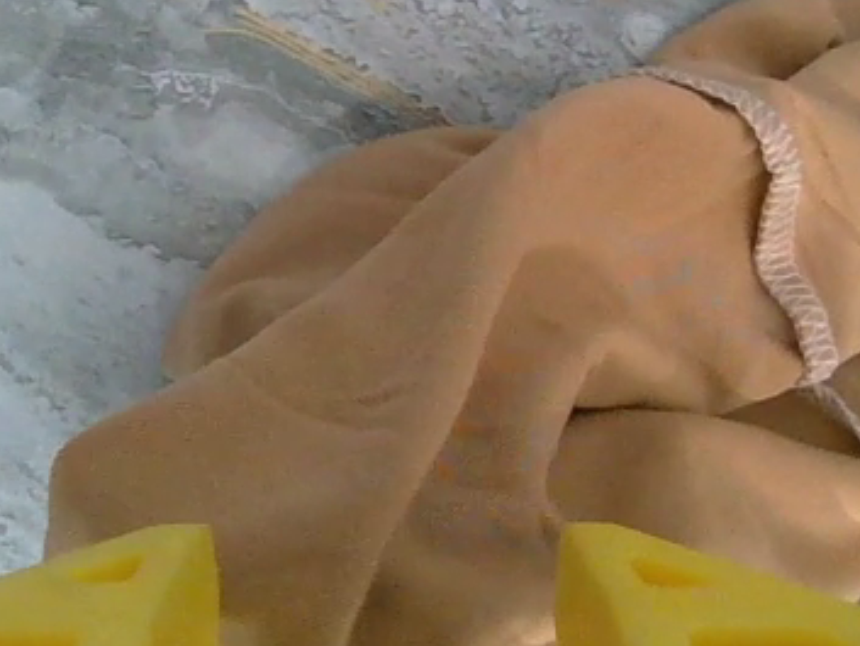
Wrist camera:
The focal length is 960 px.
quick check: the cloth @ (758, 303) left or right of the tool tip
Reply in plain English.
Measured against the claw, the cloth @ (758, 303) lies right.

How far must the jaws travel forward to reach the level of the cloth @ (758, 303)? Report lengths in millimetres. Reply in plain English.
Depth-wise, along the approach, the cloth @ (758, 303) lies in front of the fingers by 79 millimetres.

